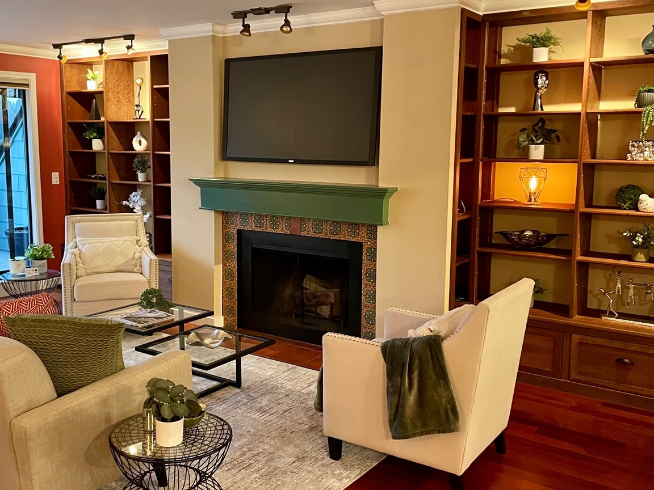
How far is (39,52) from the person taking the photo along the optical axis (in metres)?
6.58

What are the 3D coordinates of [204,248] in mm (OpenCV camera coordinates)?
(-1075, 27, 5710)

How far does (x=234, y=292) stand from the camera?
571cm

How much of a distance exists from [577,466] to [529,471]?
0.90ft

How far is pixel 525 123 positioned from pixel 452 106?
0.75 meters

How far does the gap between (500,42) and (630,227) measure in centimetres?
158

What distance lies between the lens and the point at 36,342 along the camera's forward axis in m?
2.60

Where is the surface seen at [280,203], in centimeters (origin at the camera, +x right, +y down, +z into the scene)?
(-37, -33, 519)

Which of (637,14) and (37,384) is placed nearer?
(37,384)

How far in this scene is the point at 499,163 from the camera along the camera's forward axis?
4.97m

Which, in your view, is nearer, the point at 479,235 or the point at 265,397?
the point at 265,397

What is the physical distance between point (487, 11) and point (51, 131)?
4656mm

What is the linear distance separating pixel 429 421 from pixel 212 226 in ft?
10.4

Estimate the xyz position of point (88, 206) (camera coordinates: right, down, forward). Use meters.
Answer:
(-2.66, -0.43, 7.13)

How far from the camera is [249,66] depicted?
536 centimetres

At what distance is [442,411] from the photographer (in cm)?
295

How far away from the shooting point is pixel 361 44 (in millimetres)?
4876

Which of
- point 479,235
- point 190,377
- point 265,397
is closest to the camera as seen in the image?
point 190,377

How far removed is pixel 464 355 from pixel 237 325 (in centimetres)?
311

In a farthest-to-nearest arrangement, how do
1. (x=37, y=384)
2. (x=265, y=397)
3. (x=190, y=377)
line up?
(x=265, y=397) > (x=190, y=377) > (x=37, y=384)

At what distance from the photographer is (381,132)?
15.5 ft

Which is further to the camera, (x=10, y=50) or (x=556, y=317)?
(x=10, y=50)

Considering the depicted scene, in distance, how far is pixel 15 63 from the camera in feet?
21.1
